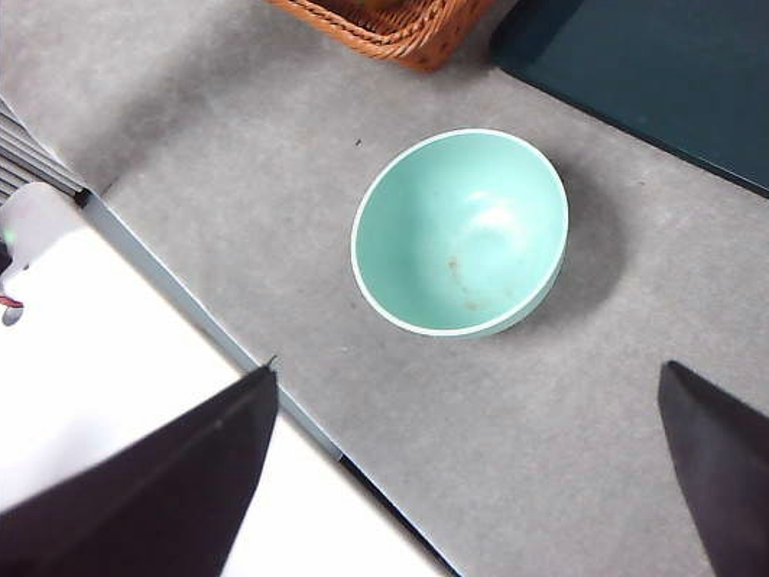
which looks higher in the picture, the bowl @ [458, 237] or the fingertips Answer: The bowl @ [458, 237].
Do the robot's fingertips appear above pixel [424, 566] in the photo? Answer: Yes.
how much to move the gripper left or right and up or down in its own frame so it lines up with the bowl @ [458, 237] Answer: 1 cm to the left, 8 cm down.
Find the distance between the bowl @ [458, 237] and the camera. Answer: 40 cm.
